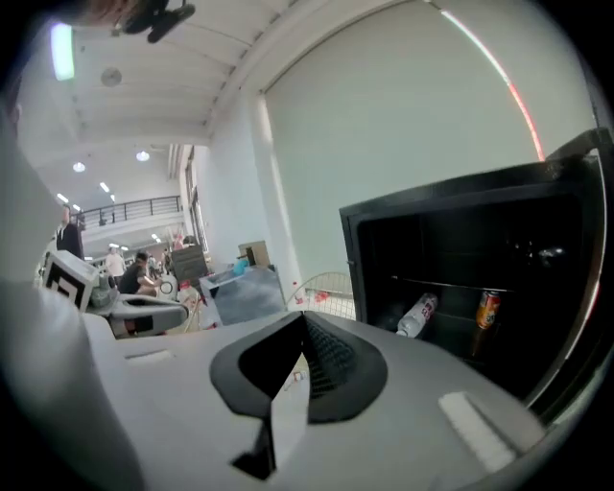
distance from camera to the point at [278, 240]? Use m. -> 1.204 m
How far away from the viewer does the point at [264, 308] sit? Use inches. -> 40.3 in
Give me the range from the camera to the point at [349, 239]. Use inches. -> 11.1 in
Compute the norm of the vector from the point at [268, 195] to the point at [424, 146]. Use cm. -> 111.0 cm
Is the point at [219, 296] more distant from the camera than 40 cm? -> yes
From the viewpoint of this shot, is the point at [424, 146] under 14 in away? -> no
